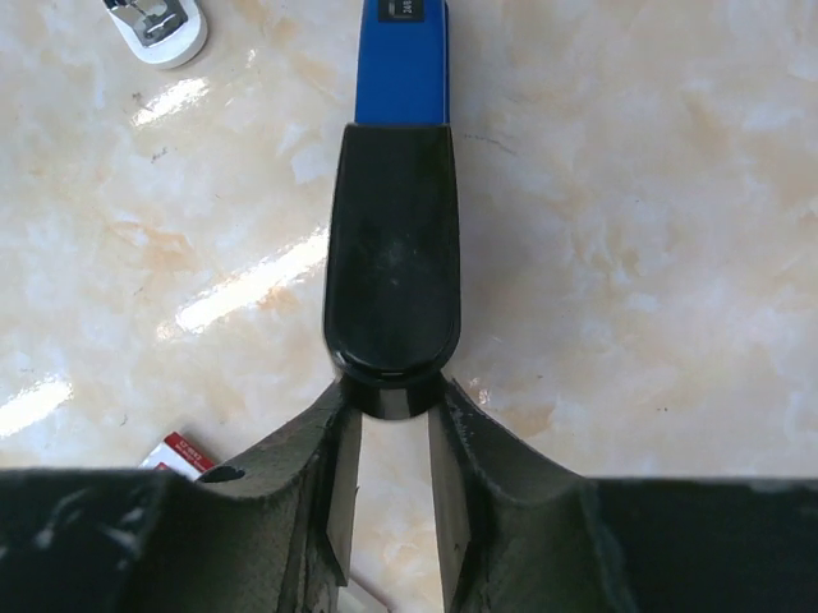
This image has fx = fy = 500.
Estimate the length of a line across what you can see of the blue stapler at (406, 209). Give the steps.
Real span ~ 2.9 cm
Edges: (334, 209), (456, 209)
Span in the image = 456 - 334 = 122 px
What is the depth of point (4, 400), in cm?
21.0
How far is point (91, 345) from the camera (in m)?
0.21
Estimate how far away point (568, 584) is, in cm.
4.1
